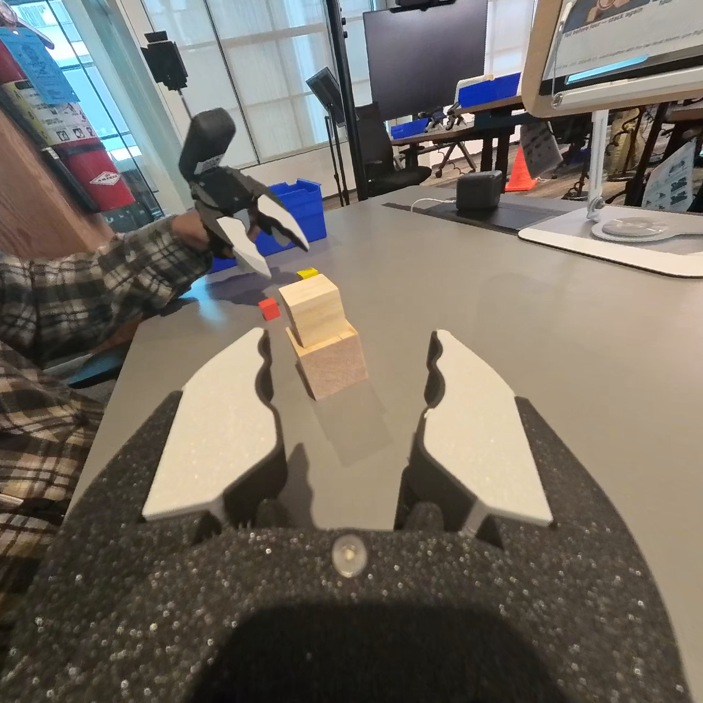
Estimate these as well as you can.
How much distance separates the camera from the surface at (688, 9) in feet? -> It's about 0.8 feet away.
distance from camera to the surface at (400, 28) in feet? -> Roughly 10.9 feet.
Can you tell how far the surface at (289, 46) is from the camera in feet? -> It's about 13.5 feet away.
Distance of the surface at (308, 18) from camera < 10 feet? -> Nope.
